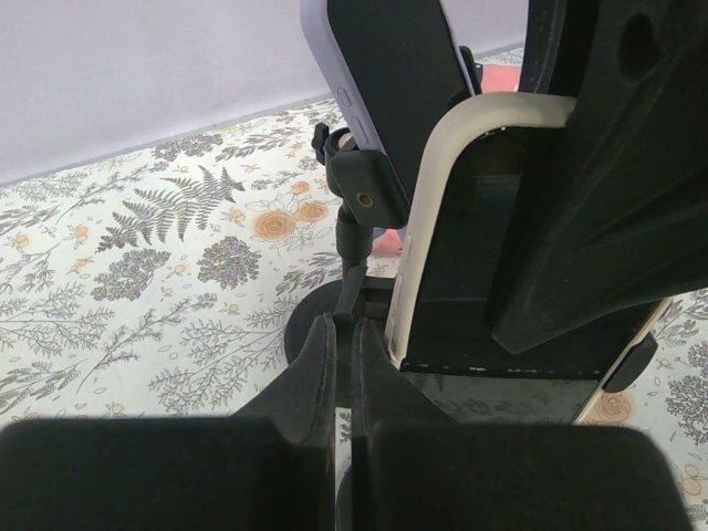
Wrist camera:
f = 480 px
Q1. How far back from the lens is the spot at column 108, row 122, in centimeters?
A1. Roughly 53.7 centimeters.

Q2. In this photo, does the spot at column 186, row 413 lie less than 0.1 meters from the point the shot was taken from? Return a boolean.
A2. False

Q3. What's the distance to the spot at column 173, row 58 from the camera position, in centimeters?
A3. Roughly 51.8 centimeters.

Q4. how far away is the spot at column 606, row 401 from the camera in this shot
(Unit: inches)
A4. Roughly 13.8 inches.

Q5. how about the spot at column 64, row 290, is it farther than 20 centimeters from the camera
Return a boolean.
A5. True

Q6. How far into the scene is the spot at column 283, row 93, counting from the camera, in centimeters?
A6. Roughly 60.3 centimeters.

